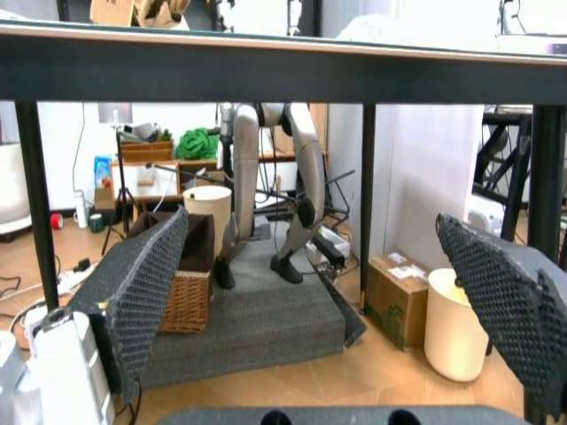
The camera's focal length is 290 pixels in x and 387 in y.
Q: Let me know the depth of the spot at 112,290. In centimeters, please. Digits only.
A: 7
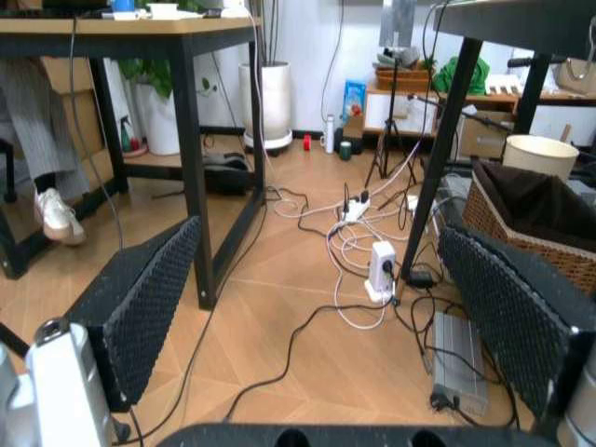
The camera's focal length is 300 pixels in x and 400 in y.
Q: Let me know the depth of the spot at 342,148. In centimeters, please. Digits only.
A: 226
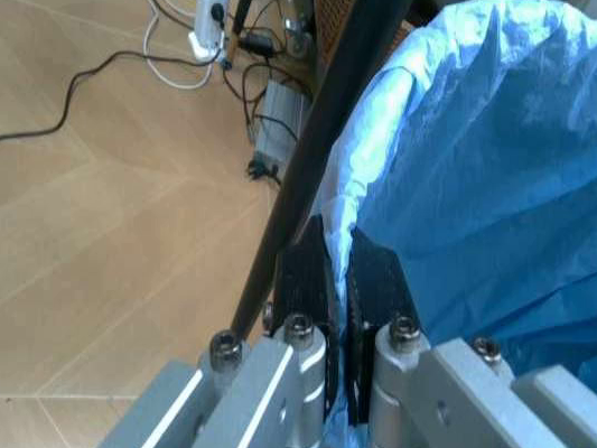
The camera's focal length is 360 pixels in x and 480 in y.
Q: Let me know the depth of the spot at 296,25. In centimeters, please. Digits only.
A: 123
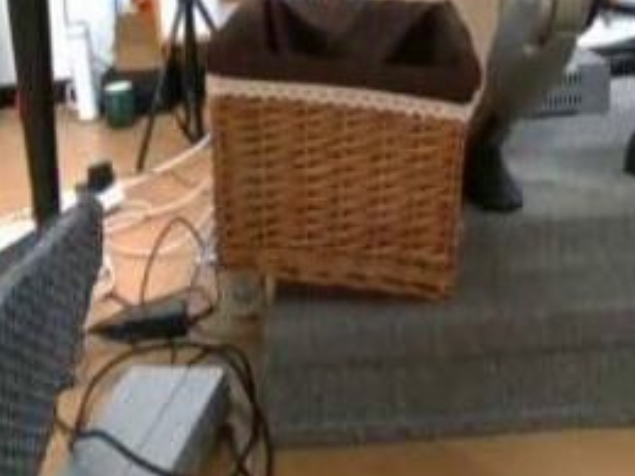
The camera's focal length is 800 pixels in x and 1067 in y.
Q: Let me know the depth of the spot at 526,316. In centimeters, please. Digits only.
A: 90
